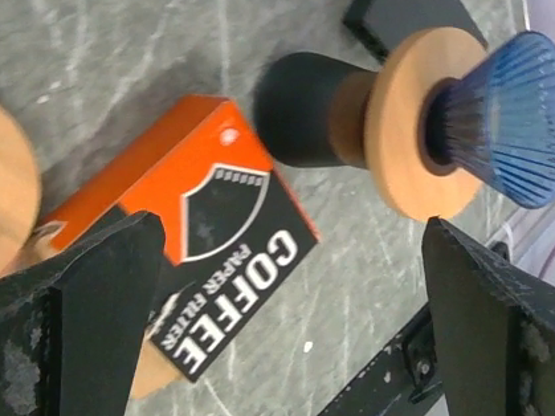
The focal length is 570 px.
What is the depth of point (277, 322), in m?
0.478
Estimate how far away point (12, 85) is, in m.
0.318
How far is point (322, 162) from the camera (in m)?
0.413
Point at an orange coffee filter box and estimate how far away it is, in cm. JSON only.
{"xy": [192, 174], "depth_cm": 33.8}
